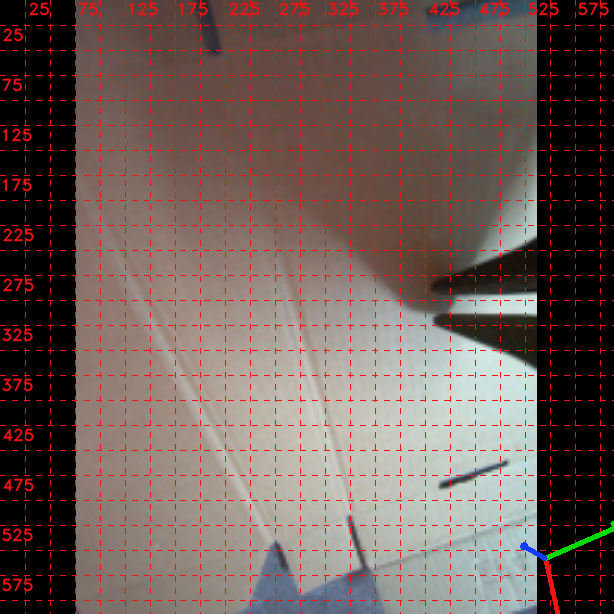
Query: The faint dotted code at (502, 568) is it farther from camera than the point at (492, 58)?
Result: Yep.
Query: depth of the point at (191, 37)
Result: 5.9 centimetres.
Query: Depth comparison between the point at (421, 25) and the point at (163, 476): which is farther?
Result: The point at (163, 476).
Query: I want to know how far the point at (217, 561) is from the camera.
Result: 13.4 centimetres.
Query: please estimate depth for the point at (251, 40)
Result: 6.1 centimetres.
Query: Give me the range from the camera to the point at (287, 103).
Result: 6.7 centimetres.
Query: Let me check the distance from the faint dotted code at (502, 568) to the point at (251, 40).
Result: 27.4 centimetres.
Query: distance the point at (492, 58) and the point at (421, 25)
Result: 2.1 centimetres.
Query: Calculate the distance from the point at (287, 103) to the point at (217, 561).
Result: 20.2 centimetres.
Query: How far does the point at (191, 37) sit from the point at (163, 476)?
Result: 14.5 centimetres.
